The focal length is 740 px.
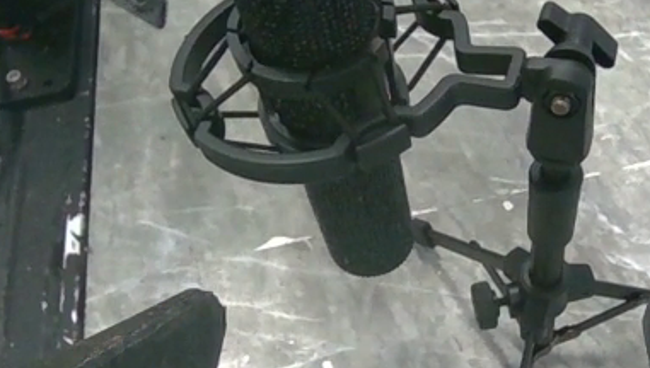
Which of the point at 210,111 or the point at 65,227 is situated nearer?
the point at 210,111

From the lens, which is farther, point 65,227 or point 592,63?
point 65,227

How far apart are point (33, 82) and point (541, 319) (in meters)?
0.408

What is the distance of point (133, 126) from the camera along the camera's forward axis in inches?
20.99

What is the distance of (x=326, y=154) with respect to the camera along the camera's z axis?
220mm

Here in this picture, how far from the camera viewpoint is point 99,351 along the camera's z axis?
0.372ft

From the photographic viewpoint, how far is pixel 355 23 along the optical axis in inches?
8.33

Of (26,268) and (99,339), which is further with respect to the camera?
(26,268)

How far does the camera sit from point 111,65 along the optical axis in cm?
57.3

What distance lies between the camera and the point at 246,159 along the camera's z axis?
23.1cm

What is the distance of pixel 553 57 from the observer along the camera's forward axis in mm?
214

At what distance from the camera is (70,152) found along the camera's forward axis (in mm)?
528

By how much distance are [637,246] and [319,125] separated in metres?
0.261

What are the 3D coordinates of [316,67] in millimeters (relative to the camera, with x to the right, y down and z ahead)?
(-2, -33, 218)

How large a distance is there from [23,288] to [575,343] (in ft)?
1.059

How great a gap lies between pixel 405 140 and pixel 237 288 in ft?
0.802

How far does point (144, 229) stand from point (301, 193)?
0.098 meters

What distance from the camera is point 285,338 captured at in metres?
0.417

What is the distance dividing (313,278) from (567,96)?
0.251 m

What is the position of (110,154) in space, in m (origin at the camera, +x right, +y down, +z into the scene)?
(-0.139, -0.019, 0.523)

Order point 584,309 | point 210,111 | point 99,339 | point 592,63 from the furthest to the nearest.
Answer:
point 584,309, point 210,111, point 592,63, point 99,339

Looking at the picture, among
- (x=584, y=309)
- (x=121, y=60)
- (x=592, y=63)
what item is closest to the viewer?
(x=592, y=63)

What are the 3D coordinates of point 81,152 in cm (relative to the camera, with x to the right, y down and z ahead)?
(-15.8, -2.0, 52.7)
